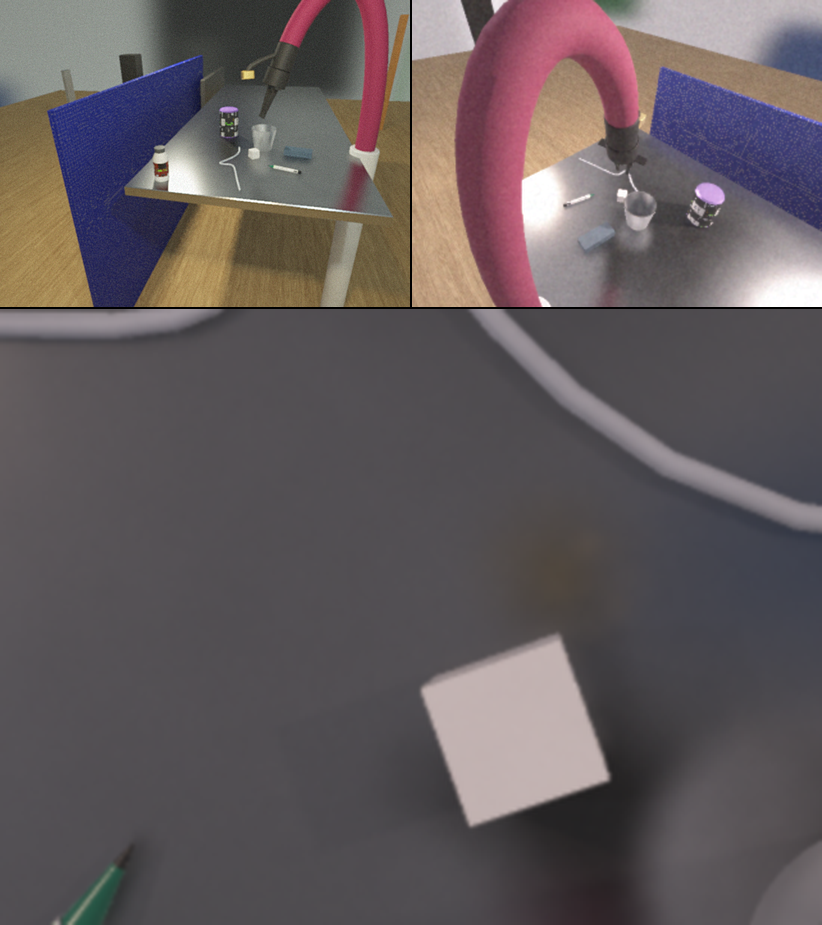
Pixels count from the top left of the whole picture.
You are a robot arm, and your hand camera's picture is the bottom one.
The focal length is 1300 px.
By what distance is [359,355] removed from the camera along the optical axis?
26.0 centimetres

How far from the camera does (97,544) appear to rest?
0.267 metres

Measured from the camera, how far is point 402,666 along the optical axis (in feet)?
0.857

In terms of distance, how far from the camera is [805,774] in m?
0.254

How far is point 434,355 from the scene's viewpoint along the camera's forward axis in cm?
25.8

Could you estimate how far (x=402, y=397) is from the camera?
259 millimetres

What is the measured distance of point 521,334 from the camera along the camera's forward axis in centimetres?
25.2

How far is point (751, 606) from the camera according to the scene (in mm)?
254
